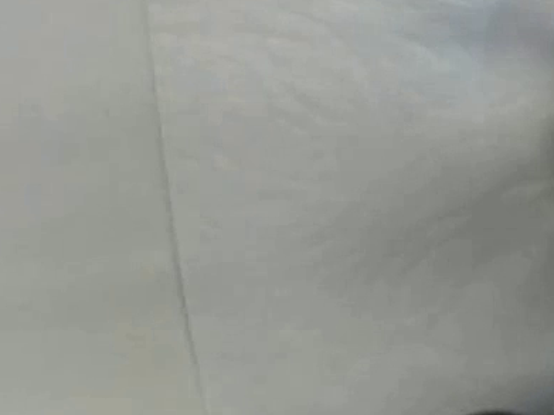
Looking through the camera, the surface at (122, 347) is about 260 millimeters away.
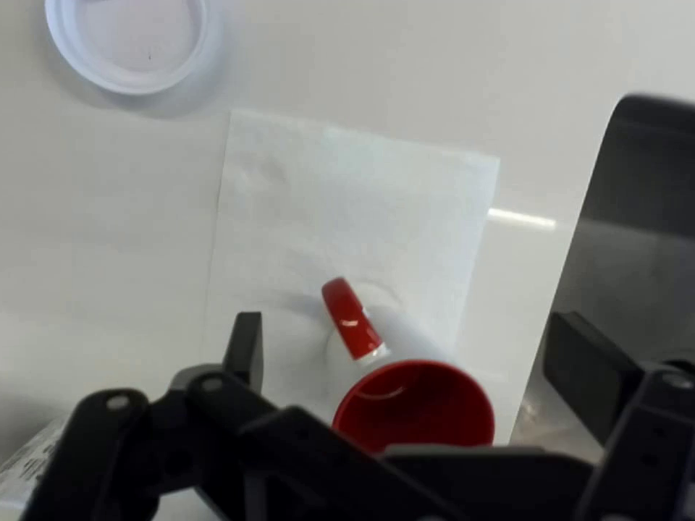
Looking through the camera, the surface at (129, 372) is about 360 millimeters away.
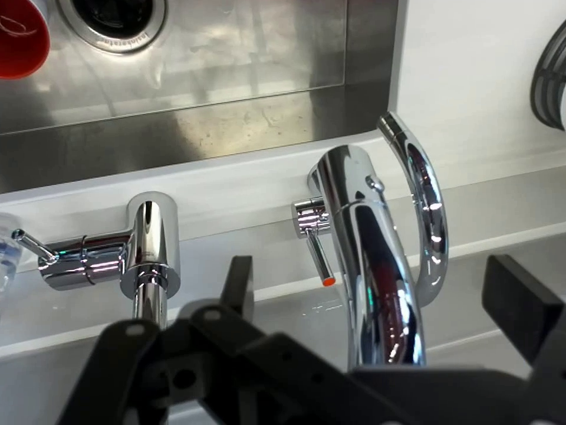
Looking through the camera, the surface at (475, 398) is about 86 millimeters away.
